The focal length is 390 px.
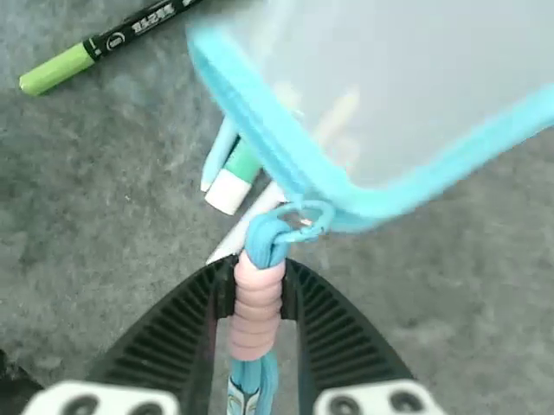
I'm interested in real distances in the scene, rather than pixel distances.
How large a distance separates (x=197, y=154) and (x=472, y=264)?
7.79 inches

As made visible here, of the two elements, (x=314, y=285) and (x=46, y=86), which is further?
(x=46, y=86)

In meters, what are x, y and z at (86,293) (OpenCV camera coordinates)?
(-0.124, 0.053, 0.245)

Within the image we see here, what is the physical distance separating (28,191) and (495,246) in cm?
30.1

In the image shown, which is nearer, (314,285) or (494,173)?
(314,285)

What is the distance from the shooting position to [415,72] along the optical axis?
0.787 ft

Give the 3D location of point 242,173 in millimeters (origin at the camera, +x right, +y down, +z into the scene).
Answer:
(-24, -20, 226)

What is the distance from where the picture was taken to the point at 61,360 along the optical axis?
0.249 metres

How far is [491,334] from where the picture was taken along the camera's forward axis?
27.9 centimetres

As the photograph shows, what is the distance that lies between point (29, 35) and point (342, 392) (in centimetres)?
24.7

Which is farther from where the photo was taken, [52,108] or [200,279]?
[52,108]

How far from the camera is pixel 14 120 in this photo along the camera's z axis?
224 mm

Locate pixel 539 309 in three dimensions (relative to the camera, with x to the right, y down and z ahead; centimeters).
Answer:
(18.3, 7.3, 28.1)

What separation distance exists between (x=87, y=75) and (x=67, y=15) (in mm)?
34

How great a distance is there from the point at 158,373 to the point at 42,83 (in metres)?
0.198

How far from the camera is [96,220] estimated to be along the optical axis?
23.8 cm

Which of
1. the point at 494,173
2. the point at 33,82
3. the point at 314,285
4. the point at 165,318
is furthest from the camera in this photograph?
the point at 494,173

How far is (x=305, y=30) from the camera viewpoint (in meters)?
0.232

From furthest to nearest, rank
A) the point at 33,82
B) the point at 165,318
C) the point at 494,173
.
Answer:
the point at 494,173
the point at 33,82
the point at 165,318

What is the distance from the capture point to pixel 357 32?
0.769 feet

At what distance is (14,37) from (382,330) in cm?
28.8

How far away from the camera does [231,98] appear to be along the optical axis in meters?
0.223

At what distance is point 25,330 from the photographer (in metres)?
0.245
